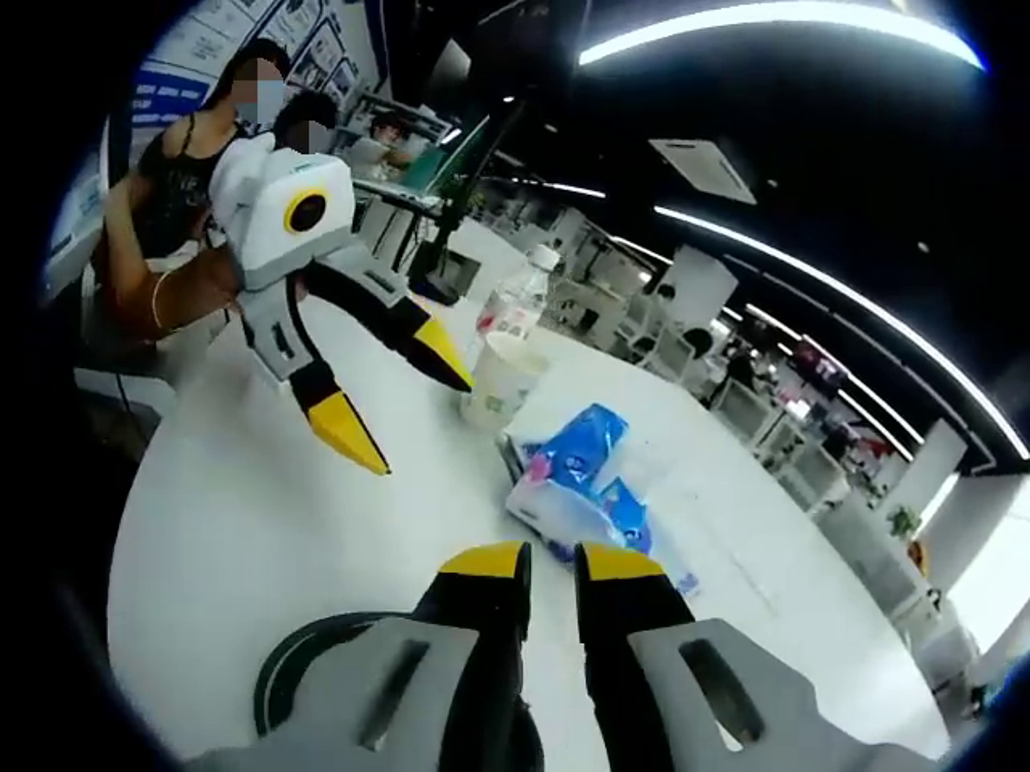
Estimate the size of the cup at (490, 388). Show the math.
Real size ≈ 9.8 cm
Edge pixels: (468, 421), (524, 341)
Size in pixels = √((524 - 468)² + (421 - 341)²) = 98 px
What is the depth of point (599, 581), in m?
0.09
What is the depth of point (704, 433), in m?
0.81
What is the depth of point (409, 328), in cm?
18.7
